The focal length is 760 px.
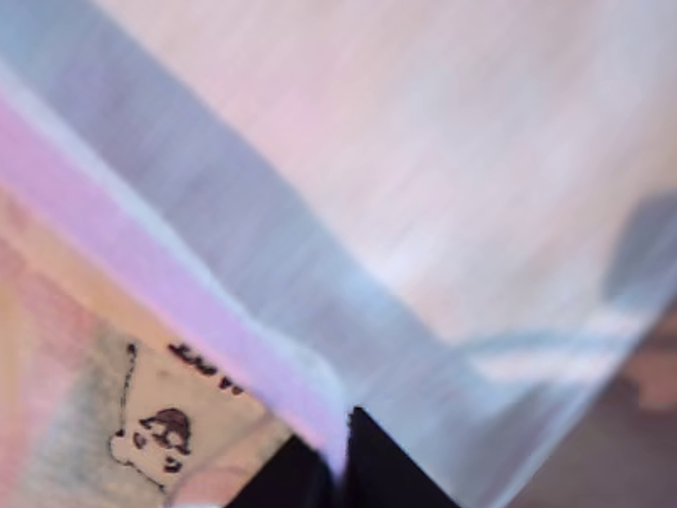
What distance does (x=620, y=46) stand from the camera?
0.569 feet

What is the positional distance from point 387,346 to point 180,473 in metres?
0.058

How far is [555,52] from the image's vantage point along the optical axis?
6.93 inches

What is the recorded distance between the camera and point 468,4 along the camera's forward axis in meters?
0.180

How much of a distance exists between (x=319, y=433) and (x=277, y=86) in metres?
0.102

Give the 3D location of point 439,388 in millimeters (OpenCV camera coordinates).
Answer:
(24, 32, 178)

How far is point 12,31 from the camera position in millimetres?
201

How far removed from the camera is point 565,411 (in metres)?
0.172

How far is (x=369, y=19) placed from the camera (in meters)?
0.185

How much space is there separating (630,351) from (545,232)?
0.032 m

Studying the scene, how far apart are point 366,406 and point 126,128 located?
0.305 ft

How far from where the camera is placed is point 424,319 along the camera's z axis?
0.179 meters

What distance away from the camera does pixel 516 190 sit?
17.7 cm

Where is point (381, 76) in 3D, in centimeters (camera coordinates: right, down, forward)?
(1.0, -4.3, 18.4)

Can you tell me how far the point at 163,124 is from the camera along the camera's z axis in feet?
0.635

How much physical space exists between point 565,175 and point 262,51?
0.079 metres

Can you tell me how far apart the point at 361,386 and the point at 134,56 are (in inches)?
4.00

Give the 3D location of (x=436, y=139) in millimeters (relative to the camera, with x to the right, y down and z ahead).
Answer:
(23, -27, 181)
